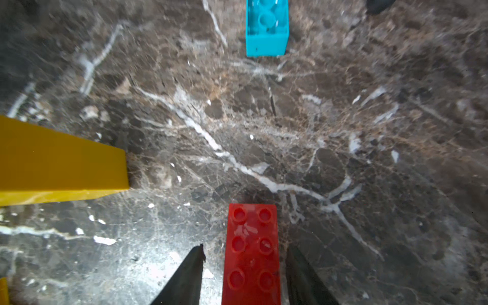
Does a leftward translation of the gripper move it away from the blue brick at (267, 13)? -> Yes.
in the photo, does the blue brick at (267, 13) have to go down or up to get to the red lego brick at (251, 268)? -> Down.
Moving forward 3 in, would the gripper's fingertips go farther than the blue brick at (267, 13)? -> No.
